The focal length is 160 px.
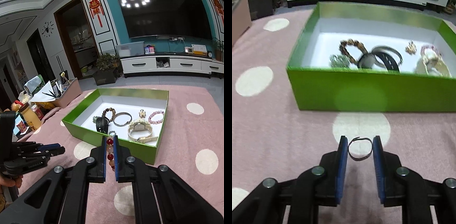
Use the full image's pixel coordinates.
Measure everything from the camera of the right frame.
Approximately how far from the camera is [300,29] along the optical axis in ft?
1.08

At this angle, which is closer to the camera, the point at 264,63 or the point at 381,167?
the point at 381,167

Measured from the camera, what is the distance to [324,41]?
0.983ft

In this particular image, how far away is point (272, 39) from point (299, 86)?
222 millimetres

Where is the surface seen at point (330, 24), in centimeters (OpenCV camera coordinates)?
(-3.2, -18.1, 30.2)

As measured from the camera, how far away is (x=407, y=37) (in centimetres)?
31.6

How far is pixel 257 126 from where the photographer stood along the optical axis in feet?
0.64

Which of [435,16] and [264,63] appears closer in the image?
[264,63]

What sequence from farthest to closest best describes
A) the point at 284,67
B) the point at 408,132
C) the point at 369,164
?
the point at 284,67 > the point at 408,132 > the point at 369,164

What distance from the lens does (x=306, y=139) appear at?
0.19 m

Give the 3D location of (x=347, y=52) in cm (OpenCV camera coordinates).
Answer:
(0.5, -10.3, 26.9)

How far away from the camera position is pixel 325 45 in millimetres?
292

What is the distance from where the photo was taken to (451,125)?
20.3cm

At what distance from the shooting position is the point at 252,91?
226 millimetres

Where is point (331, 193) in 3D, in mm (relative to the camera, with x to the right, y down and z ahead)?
(-7, 39, 71)

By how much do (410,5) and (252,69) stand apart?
205.6 cm

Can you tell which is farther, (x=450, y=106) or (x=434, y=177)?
(x=450, y=106)

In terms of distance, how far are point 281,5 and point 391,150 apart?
192.2 cm

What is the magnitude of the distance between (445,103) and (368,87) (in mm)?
119

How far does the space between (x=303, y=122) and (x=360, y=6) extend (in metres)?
0.24

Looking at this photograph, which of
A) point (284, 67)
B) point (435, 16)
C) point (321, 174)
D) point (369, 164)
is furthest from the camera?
point (435, 16)

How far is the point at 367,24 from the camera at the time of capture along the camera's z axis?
29.8cm

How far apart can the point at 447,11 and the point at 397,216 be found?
8.691ft
